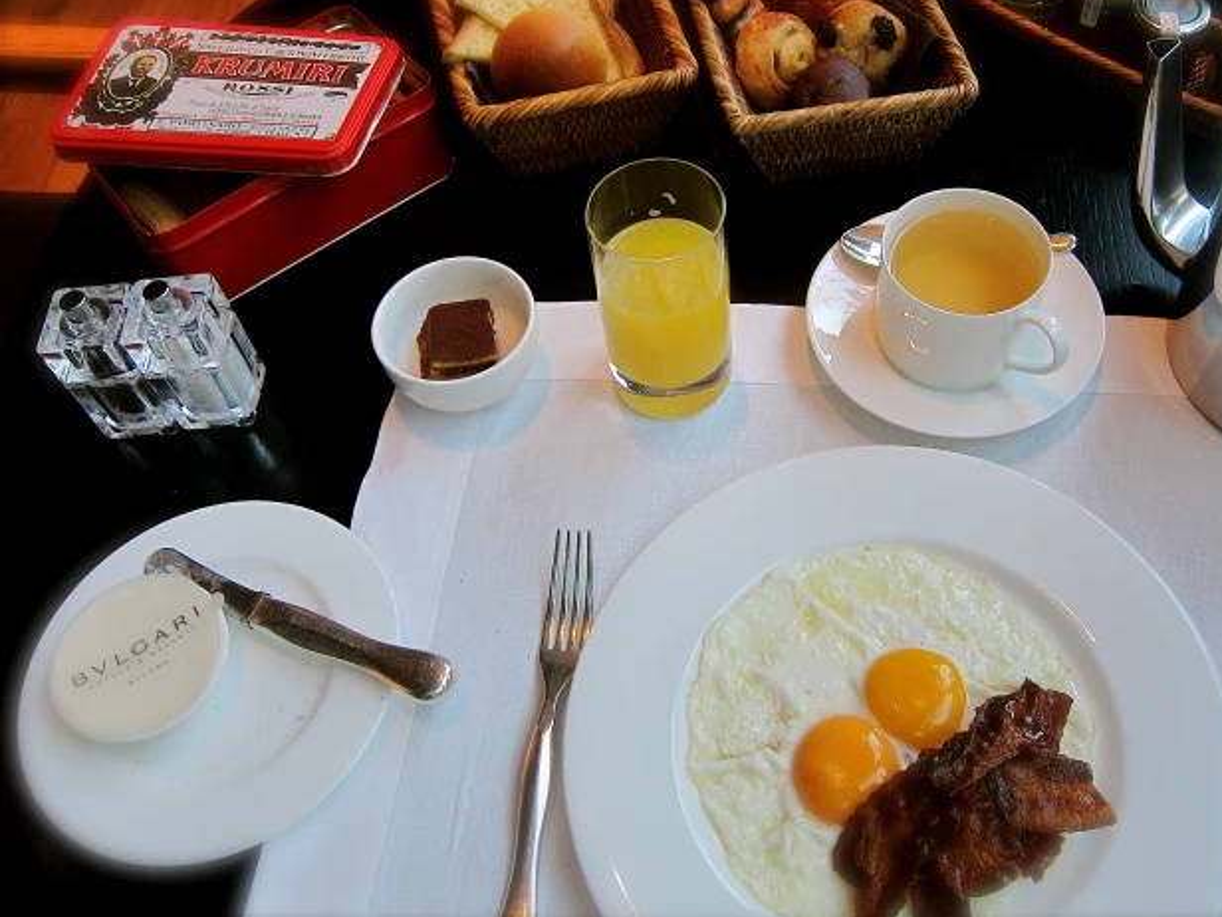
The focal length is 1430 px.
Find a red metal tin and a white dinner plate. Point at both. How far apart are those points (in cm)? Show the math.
Red metal tin: at (282, 203), depth ≈ 75.8 cm
White dinner plate: at (971, 530), depth ≈ 65.5 cm
Difference in the image plane ≈ 38.3 cm
Depth difference = 75.8 - 65.5 = 10.3 cm
Straight-line distance = sqrt(difference in the image plane^2 + depth difference^2) = sqrt(38.3^2 + 10.3^2) = 39.7 cm
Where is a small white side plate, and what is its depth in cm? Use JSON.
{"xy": [239, 721], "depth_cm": 60.7}
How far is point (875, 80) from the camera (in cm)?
82.8
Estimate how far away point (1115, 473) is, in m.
0.692
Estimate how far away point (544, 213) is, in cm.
81.8
